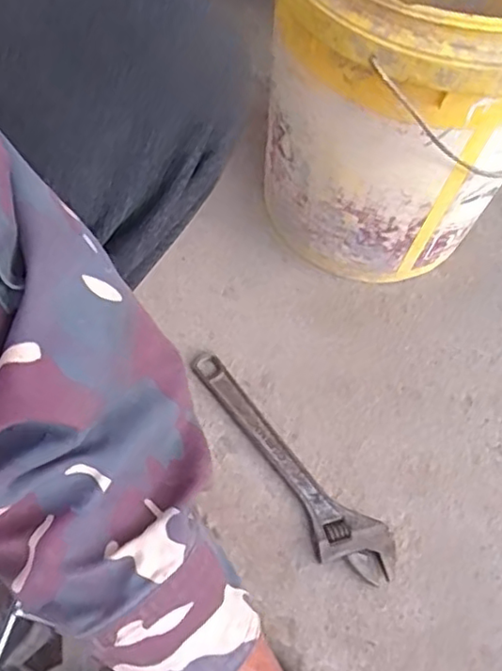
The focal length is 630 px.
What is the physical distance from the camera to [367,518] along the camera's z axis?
611 millimetres

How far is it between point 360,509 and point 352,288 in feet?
0.842

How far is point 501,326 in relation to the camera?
724 mm

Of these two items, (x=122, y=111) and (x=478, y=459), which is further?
(x=478, y=459)

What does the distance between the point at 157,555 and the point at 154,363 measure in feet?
0.320

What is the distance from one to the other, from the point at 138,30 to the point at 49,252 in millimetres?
114

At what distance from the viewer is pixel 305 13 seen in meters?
0.469

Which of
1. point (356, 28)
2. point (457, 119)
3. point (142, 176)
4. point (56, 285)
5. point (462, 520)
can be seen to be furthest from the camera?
point (462, 520)

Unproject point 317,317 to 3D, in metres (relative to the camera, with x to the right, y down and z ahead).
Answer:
(0.076, -0.021, 0.718)

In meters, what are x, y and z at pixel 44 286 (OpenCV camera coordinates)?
(-0.089, -0.021, 0.271)

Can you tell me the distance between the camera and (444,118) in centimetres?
49.6

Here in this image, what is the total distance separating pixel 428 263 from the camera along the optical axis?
719mm

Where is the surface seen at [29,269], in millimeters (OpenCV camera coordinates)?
(-94, -28, 266)

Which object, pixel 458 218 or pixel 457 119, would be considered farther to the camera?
pixel 458 218

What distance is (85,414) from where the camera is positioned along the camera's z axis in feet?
0.915

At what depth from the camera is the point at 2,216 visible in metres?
0.249

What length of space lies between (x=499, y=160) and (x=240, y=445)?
14.42 inches

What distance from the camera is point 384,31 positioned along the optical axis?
1.417 feet

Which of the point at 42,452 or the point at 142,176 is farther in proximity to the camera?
the point at 142,176

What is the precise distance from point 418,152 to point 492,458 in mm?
330

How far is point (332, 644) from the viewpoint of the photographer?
1.863 feet

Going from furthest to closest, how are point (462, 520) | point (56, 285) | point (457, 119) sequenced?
point (462, 520)
point (457, 119)
point (56, 285)

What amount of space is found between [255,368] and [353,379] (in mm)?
109
